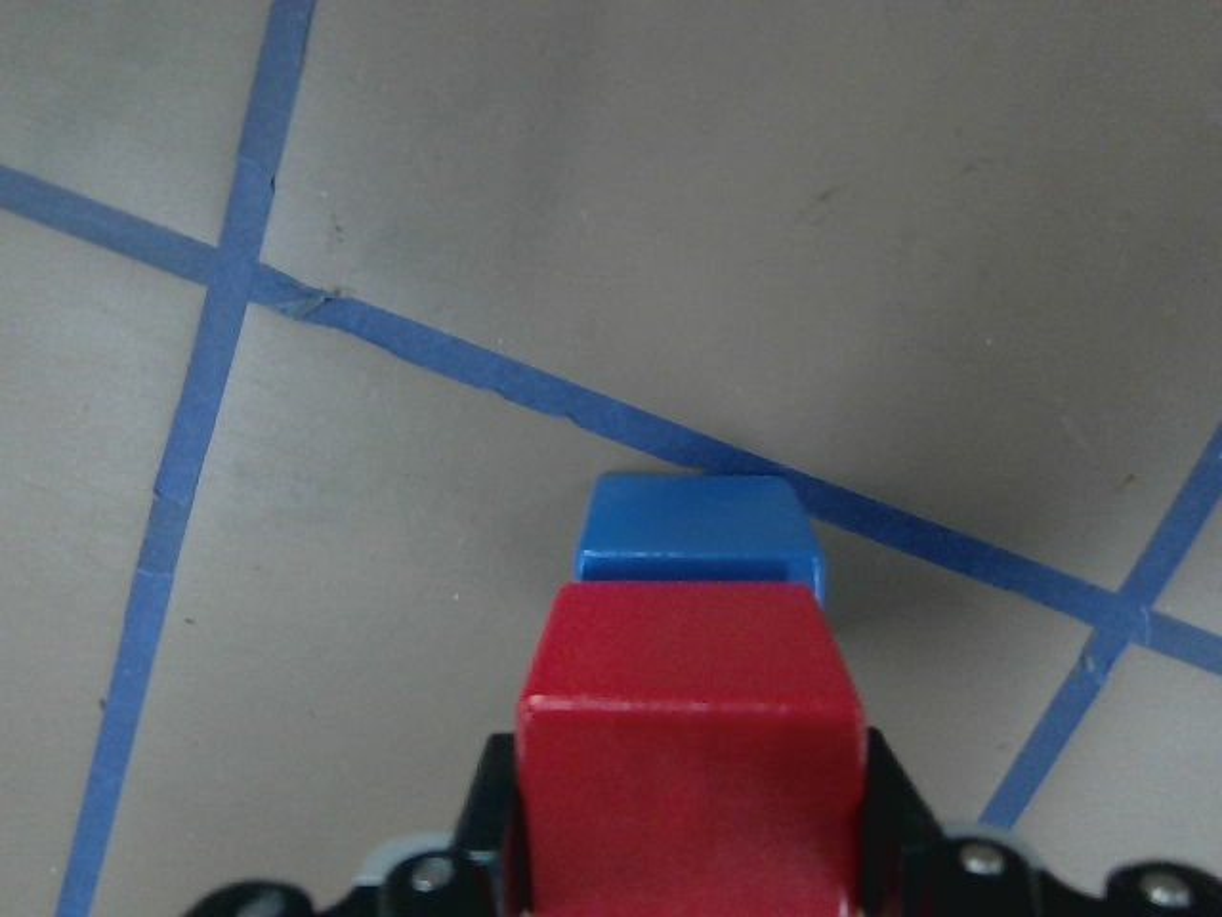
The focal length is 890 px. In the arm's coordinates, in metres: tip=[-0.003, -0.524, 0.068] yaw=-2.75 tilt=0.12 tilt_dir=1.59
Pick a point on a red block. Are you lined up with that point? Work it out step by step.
Red block: at (694, 725)
Spot straight below the gripper: (680, 778)
Gap right in the picture ≈ 0.002 m
Gap up in the picture ≈ 0.022 m
Picture right, in the arm's axes = (cos(yaw), sin(yaw)) = (cos(-2.75), sin(-2.75)) = (-0.924, -0.382)
Picture up, in the arm's axes = (-sin(yaw), cos(yaw)) = (0.382, -0.924)
Move = gap right * picture right + gap up * picture up = 0.002 * (-0.924, -0.382) + 0.022 * (0.382, -0.924) = (0.007, -0.021) m
Target = tip + move = (-0.003, -0.524) + (0.007, -0.021) = (0.004, -0.545) m
Distance to move = sqrt(0.007^2 + (-0.021)^2) = 0.022 m
Lined up (within 0.02 m)? 0.022 >= 0.02, so no
